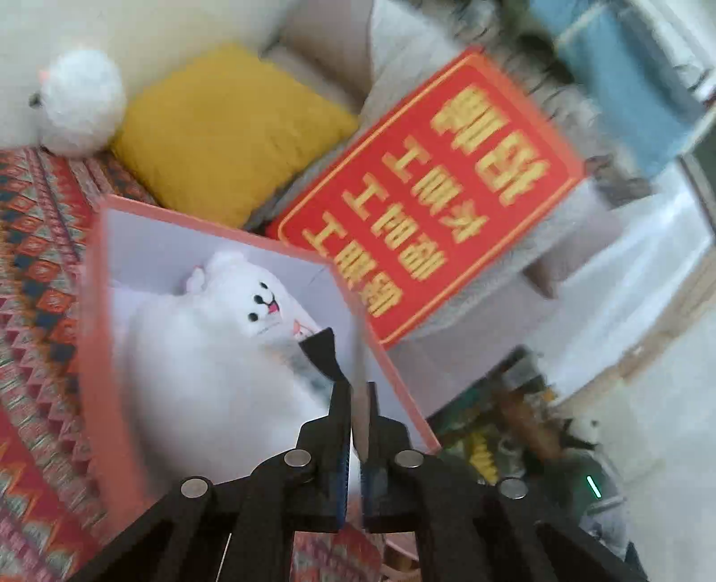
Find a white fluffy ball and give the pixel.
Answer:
(81, 103)

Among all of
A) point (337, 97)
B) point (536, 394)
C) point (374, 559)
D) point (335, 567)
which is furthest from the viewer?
point (536, 394)

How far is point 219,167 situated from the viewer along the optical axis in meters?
0.460

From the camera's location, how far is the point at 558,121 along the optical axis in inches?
19.29

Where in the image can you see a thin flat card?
(359, 376)

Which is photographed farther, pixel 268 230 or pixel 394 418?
pixel 268 230

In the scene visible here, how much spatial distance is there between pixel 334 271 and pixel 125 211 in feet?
0.984

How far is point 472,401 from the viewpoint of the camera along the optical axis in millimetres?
1210

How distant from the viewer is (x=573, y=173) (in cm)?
44.5

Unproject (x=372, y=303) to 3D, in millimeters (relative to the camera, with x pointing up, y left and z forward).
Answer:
(-9, -22, 564)

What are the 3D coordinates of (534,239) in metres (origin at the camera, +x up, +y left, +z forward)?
(0.099, -0.296, 0.498)

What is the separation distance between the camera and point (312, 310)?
19.13 inches

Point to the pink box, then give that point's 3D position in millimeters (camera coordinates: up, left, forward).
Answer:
(96,314), at (-12, 192, 186)

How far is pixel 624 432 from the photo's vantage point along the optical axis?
1.184 metres

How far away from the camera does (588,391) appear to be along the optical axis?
132.8 cm

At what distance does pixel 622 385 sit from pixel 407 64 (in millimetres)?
1696

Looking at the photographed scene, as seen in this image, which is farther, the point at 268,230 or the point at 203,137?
the point at 268,230

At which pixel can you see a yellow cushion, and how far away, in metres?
(224, 130), 0.462 metres

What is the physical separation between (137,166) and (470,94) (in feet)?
1.875

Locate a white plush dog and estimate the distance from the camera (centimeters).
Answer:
(251, 305), 33.2 centimeters

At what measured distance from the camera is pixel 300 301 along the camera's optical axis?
1.642 ft

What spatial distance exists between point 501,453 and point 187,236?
55.10 inches
